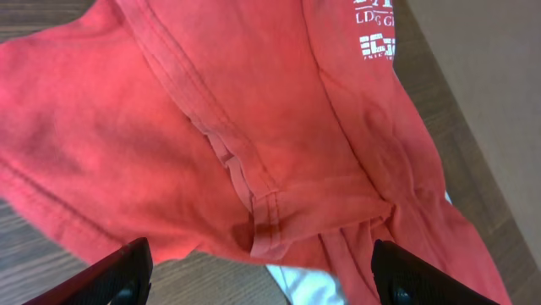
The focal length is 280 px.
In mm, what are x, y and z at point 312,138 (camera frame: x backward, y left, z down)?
(-184, -30, -9)

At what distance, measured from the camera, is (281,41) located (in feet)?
0.62

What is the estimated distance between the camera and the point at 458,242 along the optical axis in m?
0.20

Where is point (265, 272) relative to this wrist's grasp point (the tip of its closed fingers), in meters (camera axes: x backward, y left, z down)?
(-0.071, 0.001, 0.038)

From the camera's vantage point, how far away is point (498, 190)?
0.27 metres

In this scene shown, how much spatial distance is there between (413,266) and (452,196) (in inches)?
8.22

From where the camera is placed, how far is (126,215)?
13.9cm

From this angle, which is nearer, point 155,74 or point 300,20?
point 155,74

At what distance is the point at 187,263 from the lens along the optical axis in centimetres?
14.9

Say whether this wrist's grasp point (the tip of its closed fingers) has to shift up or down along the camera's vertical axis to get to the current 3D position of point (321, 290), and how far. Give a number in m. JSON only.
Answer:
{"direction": "down", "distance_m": 0.052}

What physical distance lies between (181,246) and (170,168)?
4.2cm

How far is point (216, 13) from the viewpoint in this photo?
0.17 m

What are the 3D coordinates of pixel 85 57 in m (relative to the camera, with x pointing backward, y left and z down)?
(-0.145, 0.097, -0.051)

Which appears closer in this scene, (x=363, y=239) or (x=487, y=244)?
(x=363, y=239)

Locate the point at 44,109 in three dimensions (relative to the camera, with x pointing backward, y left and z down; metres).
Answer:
(-0.133, 0.109, -0.021)

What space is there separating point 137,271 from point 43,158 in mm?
88

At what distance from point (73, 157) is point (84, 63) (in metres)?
0.05

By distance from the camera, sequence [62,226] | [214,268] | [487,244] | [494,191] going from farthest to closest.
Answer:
[494,191], [487,244], [214,268], [62,226]

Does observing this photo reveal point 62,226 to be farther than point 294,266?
No

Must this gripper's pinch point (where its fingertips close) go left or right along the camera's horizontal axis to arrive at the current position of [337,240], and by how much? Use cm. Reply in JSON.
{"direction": "right", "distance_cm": 4.4}

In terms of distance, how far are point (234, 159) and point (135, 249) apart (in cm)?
8.7

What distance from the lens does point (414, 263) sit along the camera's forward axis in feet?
0.24

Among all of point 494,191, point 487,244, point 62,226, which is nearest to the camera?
point 62,226

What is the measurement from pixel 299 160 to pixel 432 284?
11.6cm

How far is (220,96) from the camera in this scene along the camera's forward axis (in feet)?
0.55

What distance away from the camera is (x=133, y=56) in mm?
154

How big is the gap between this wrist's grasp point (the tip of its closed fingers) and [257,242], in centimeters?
6.5
